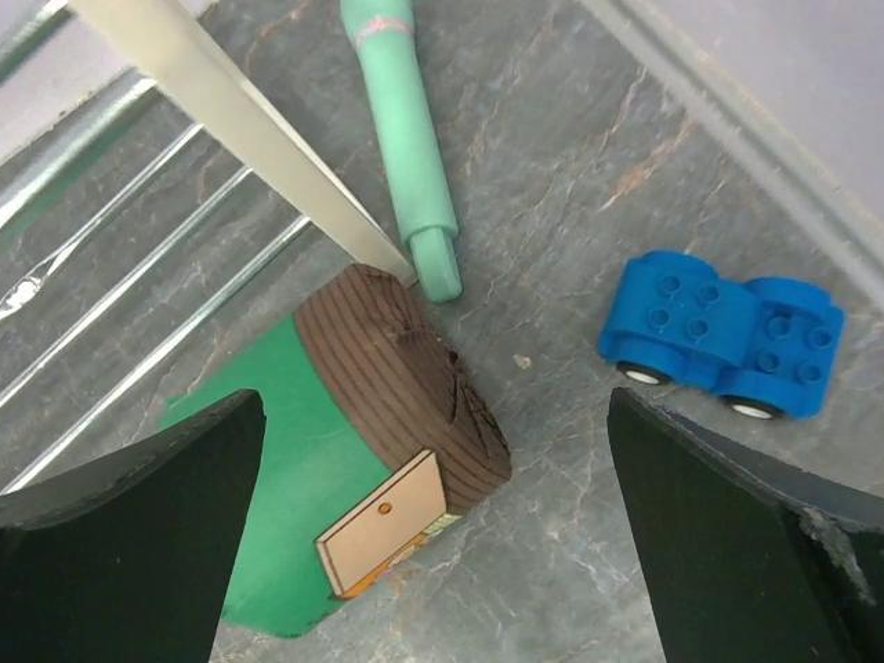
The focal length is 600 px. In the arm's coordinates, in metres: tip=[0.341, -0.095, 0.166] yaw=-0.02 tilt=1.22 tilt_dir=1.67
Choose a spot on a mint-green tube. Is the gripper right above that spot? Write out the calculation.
Mint-green tube: at (416, 200)
Spot straight below the gripper: (536, 465)
Gap right in the image ≈ -0.053 m
Gap up in the image ≈ 0.137 m
Image right, in the arm's axes = (cos(yaw), sin(yaw)) = (cos(-0.02), sin(-0.02)) = (1.000, -0.020)
Image up, in the arm's axes = (-sin(yaw), cos(yaw)) = (0.020, 1.000)
Move = gap right * image right + gap up * image up = -0.053 * (1.000, -0.020) + 0.137 * (0.020, 1.000) = (-0.050, 0.138) m
Goal = tip + move = (0.341, -0.095) + (-0.050, 0.138) = (0.291, 0.043) m
Distance to move = sqrt((-0.050)^2 + 0.138^2) = 0.147 m
Lined up (within 0.02 m)? 0.147 >= 0.02, so no
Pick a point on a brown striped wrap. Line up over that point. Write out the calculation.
Brown striped wrap: at (392, 372)
Spot straight below the gripper: (536, 465)
Gap right in the image ≈ -0.033 m
Gap up in the image ≈ 0.023 m
Image right, in the arm's axes = (cos(yaw), sin(yaw)) = (cos(-0.02), sin(-0.02)) = (1.000, -0.020)
Image up, in the arm's axes = (-sin(yaw), cos(yaw)) = (0.020, 1.000)
Move = gap right * image right + gap up * image up = -0.033 * (1.000, -0.020) + 0.023 * (0.020, 1.000) = (-0.033, 0.024) m
Goal = tip + move = (0.341, -0.095) + (-0.033, 0.024) = (0.308, -0.071) m
Distance to move = sqrt((-0.033)^2 + 0.024^2) = 0.041 m
Lined up before the move (within 0.02 m)? 0.041 >= 0.02, so no
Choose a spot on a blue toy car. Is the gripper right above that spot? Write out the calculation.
Blue toy car: at (738, 339)
Spot straight below the gripper: (536, 465)
Gap right in the image ≈ 0.092 m
Gap up in the image ≈ 0.046 m
Image right, in the arm's axes = (cos(yaw), sin(yaw)) = (cos(-0.02), sin(-0.02)) = (1.000, -0.020)
Image up, in the arm's axes = (-sin(yaw), cos(yaw)) = (0.020, 1.000)
Move = gap right * image right + gap up * image up = 0.092 * (1.000, -0.020) + 0.046 * (0.020, 1.000) = (0.093, 0.044) m
Goal = tip + move = (0.341, -0.095) + (0.093, 0.044) = (0.434, -0.051) m
Distance to move = sqrt(0.093^2 + 0.044^2) = 0.103 m
Lined up (within 0.02 m)? 0.103 >= 0.02, so no
